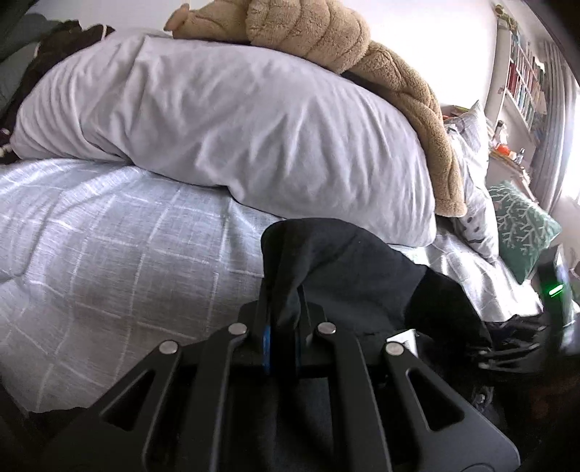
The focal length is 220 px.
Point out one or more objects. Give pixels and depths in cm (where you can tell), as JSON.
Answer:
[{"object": "big white pillow", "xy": [225, 120], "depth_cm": 19.9}, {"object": "tan blanket", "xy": [326, 40]}, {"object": "bed", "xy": [109, 254]}, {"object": "bookshelf", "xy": [526, 84]}, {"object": "green cushion", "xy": [522, 225]}]

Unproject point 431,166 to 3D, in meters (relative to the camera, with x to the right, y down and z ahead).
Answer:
(0.221, -0.101, 0.270)

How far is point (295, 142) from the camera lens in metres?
0.214

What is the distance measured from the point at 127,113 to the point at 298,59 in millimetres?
213

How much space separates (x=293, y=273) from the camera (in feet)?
0.365

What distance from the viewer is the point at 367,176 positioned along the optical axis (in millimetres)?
233

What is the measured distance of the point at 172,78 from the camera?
0.593 ft

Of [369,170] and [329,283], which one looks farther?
[369,170]

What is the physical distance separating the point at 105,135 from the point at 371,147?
1.015 feet

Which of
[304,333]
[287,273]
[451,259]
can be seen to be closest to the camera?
[304,333]

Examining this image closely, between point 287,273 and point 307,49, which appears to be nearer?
point 287,273

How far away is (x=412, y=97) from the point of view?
0.859 ft

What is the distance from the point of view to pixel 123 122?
0.177 m

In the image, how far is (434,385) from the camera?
0.145ft

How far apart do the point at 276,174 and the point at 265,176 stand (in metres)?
0.012

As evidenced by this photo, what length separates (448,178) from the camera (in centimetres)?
27.1

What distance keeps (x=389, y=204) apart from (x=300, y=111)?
0.147 meters

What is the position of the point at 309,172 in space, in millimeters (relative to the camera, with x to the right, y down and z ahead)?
(26, -63, 222)
